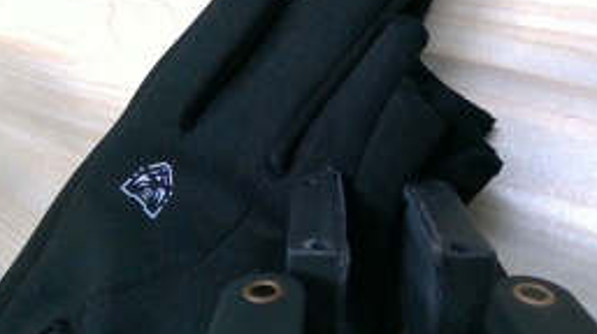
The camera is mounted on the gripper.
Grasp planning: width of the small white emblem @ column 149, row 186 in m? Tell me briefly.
Somewhere near 0.011 m.
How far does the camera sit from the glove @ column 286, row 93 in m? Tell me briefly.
Depth: 0.117 m.
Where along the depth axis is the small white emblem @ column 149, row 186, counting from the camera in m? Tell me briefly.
0.127 m.
